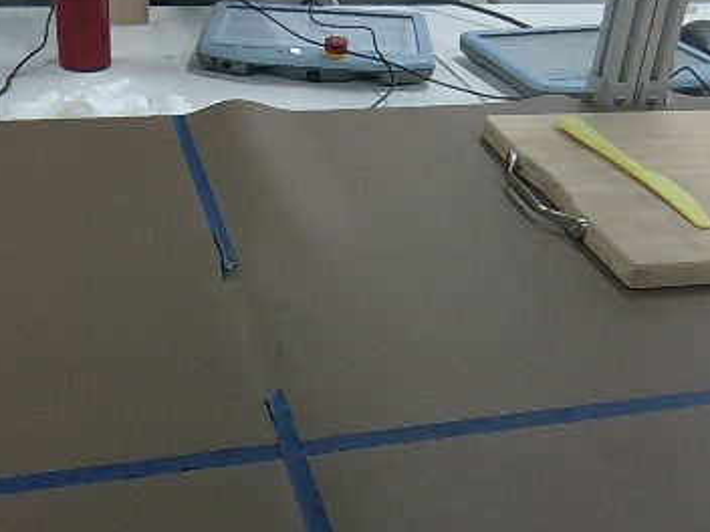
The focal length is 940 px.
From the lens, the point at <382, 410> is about 0.451 metres away.
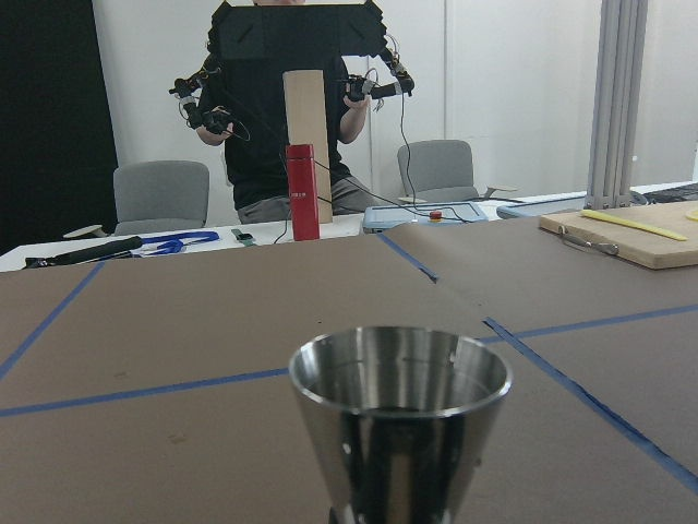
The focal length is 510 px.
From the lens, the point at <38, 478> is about 0.281 metres away.
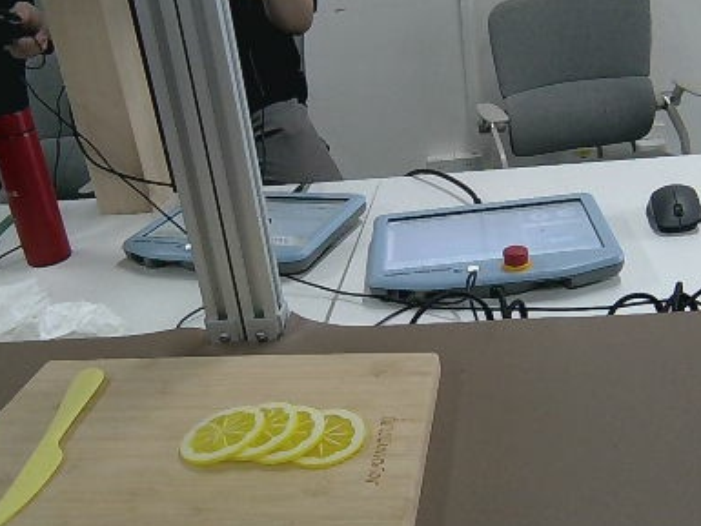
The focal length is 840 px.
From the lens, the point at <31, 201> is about 1.202 metres away.
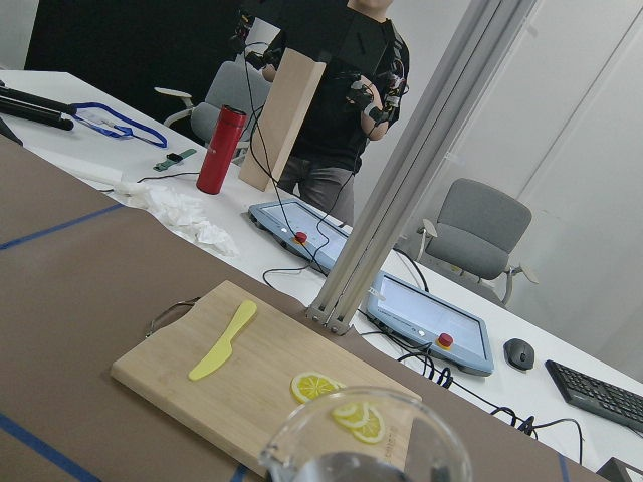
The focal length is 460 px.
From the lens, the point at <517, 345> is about 1.121 metres away.
